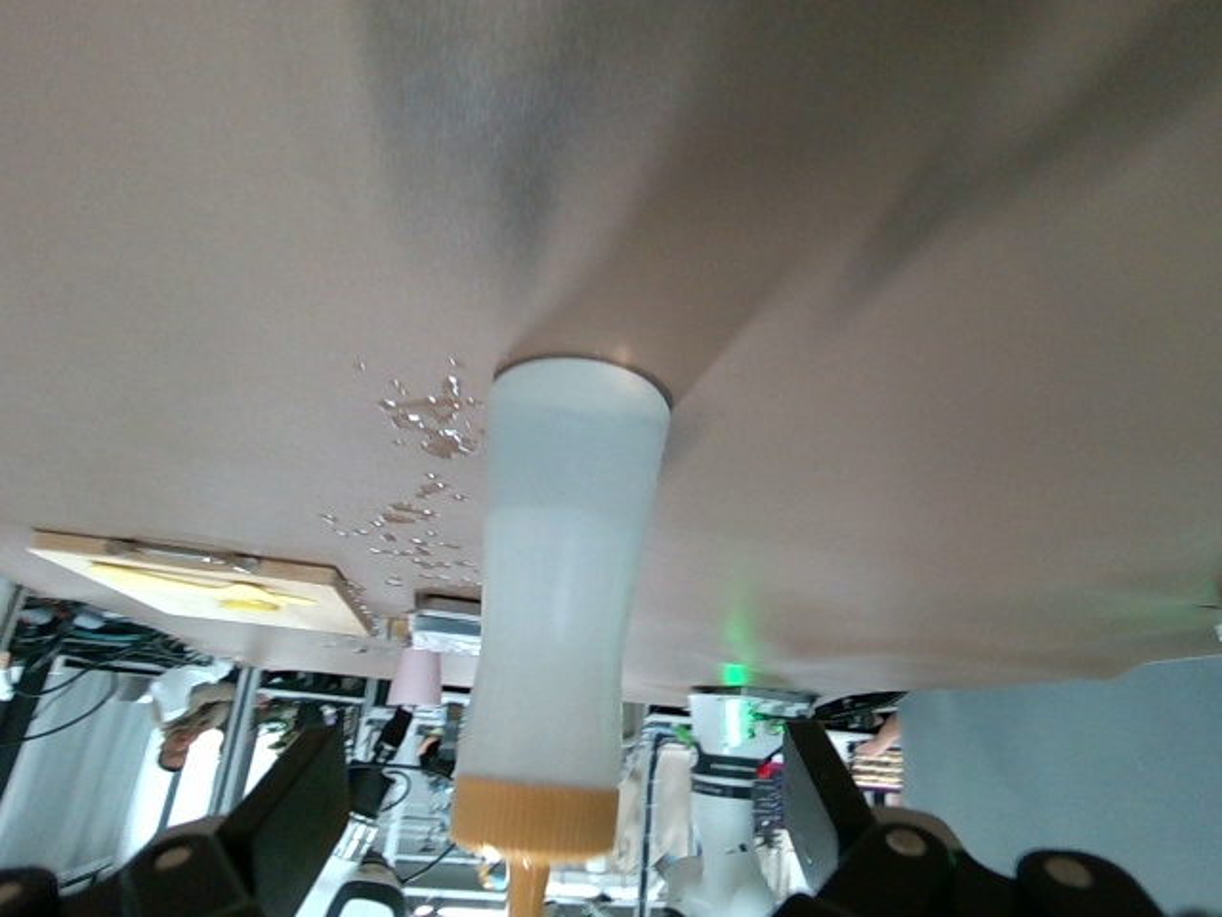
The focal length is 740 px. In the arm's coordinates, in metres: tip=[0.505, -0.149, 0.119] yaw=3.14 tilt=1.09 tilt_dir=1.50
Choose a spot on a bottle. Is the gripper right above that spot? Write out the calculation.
Bottle: pixel (566, 572)
Spot straight below the gripper: (620, 262)
Offset right in the picture ≈ -0.010 m
Offset up in the picture ≈ -0.064 m
Picture right, in the arm's axes = (cos(yaw), sin(yaw)) = (cos(3.14), sin(3.14)) = (-1.000, 0.002)
Picture up, in the arm's axes = (-sin(yaw), cos(yaw)) = (-0.002, -1.000)
Move = offset right × picture right + offset up × picture up = -0.010 × (-1.000, 0.002) + (-0.064) × (-0.002, -1.000) = (0.010, 0.064) m
New position = tip + move = (0.505, -0.149) + (0.010, 0.064) = (0.515, -0.085) m
Length of the move = √(0.010² + 0.064²) = 0.065 m
Lined up (within 0.02 m)? 0.065 ≥ 0.02, so no
